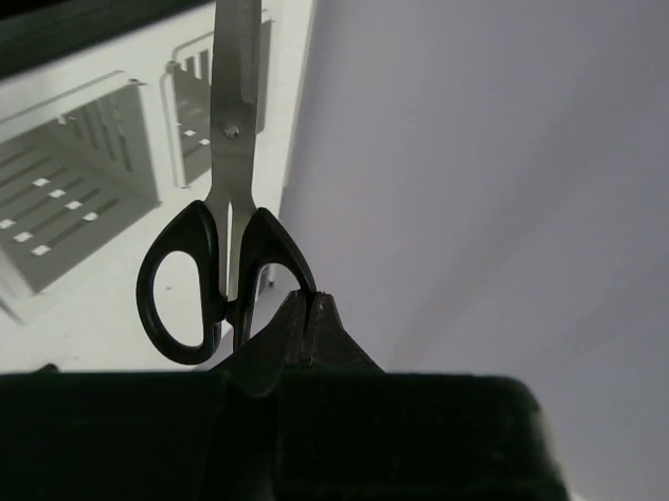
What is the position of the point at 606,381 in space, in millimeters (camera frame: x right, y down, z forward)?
(426, 206, 652)

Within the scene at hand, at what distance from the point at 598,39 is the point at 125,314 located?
584 mm

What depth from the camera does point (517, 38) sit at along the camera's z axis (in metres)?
0.44

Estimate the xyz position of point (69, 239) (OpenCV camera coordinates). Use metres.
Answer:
(-0.134, -0.006, 0.206)

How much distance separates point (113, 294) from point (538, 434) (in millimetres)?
492

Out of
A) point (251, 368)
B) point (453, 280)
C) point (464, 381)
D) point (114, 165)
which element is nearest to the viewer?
point (464, 381)

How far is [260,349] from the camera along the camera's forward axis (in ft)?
0.30

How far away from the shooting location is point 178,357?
0.15 m

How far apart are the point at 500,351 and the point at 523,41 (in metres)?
0.51

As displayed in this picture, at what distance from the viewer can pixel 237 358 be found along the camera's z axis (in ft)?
0.28

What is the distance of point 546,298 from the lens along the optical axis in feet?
2.03

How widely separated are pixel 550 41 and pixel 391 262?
423 mm

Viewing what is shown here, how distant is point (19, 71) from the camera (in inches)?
5.13

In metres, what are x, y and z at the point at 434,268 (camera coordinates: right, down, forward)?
(0.169, 0.032, 0.706)

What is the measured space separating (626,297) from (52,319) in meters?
0.67

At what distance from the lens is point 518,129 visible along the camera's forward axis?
1.620 feet

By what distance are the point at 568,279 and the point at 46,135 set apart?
2.003 ft

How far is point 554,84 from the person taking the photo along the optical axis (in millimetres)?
446

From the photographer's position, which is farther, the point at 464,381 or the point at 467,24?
the point at 467,24

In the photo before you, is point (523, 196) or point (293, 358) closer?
point (293, 358)

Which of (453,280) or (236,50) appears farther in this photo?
(453,280)

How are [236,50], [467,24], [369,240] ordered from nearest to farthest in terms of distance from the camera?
[236,50]
[467,24]
[369,240]

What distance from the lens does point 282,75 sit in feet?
1.71
